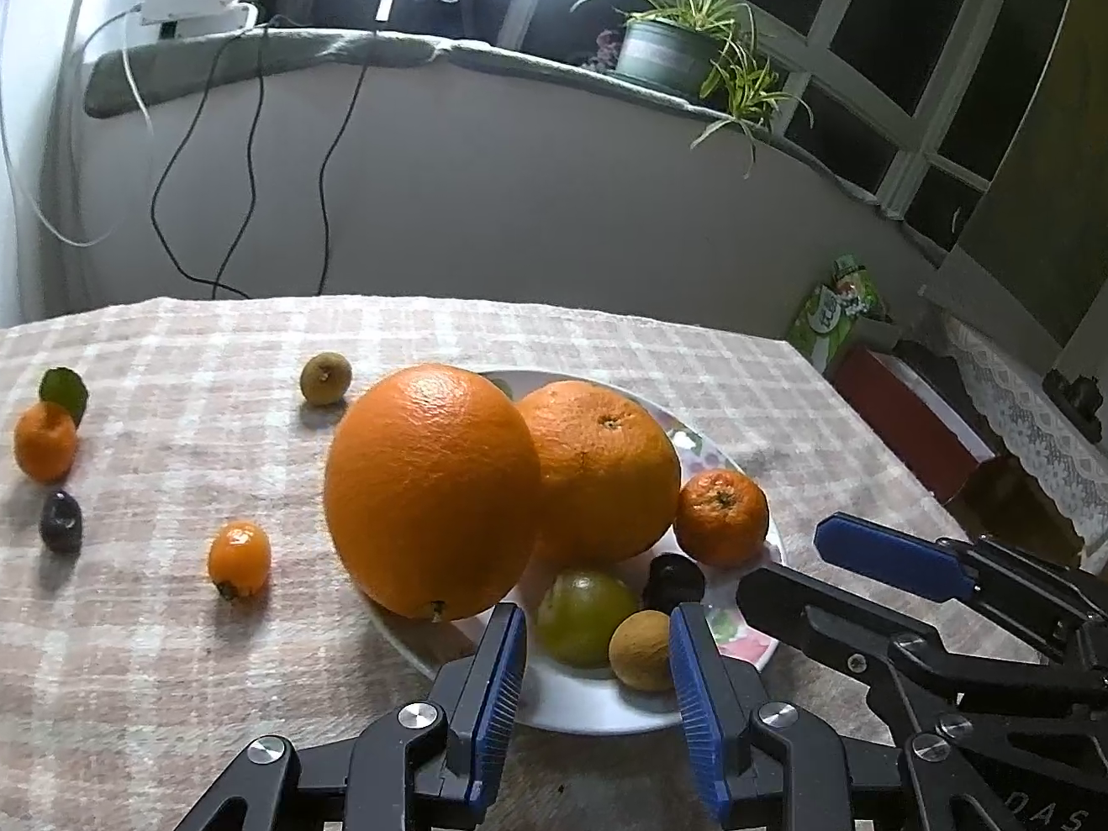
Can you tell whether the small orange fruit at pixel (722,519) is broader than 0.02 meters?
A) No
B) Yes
B)
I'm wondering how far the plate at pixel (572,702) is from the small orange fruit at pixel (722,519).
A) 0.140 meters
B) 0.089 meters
B)
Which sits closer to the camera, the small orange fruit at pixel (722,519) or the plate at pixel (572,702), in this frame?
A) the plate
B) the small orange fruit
A)
